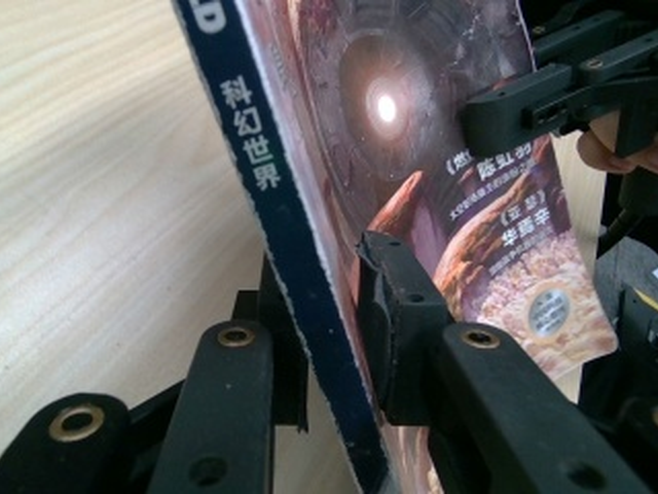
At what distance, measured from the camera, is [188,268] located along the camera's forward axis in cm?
21.1

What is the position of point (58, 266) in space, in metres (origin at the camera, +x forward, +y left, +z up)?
(0.189, 0.120, -0.009)

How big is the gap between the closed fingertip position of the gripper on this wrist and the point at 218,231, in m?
0.131

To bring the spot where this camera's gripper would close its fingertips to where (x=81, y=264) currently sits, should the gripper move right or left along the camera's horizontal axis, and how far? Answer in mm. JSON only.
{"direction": "left", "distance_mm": 113}

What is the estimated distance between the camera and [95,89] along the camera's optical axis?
259mm

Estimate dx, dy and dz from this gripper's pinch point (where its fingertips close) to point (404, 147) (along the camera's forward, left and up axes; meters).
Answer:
(0.045, -0.025, 0.043)

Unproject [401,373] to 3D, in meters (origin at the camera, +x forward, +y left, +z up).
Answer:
(0.080, -0.013, -0.022)

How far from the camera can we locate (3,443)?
0.481ft

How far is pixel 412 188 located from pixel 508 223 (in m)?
0.057

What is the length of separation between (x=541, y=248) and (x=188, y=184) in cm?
17.9

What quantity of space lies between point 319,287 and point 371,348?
2.7 cm

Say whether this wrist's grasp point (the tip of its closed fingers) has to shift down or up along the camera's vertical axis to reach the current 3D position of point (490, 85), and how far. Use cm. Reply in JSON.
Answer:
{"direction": "up", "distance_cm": 7.0}

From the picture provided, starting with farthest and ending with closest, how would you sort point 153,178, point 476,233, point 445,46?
point 153,178 → point 476,233 → point 445,46

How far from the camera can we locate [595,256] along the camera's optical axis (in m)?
0.325

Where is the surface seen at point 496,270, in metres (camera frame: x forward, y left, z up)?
(0.196, -0.071, -0.010)

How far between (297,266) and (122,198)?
0.189m

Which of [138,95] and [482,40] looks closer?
[482,40]

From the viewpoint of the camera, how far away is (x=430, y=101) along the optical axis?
16.4 centimetres

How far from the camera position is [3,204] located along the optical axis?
0.197 m

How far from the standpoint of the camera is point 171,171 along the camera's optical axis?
24.2cm

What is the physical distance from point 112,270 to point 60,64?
153 millimetres

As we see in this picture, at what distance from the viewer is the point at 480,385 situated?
63 mm

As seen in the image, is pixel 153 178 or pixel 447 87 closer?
pixel 447 87

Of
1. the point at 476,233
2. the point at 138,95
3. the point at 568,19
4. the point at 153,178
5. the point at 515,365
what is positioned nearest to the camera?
the point at 515,365

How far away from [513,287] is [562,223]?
3.8cm

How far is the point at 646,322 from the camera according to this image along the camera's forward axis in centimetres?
128.9

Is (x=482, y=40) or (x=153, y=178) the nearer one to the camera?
(x=482, y=40)
